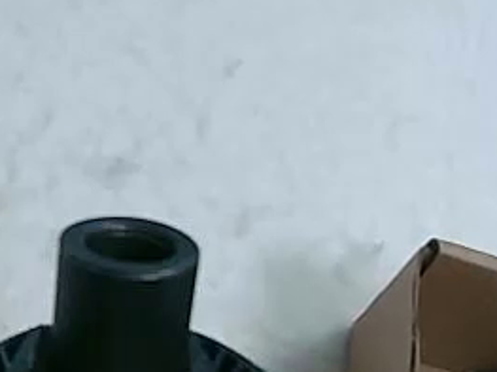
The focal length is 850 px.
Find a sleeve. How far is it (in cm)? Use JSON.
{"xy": [127, 312], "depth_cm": 11.2}
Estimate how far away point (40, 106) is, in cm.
28.0
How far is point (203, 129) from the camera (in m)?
0.288
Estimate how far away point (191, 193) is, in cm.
27.2
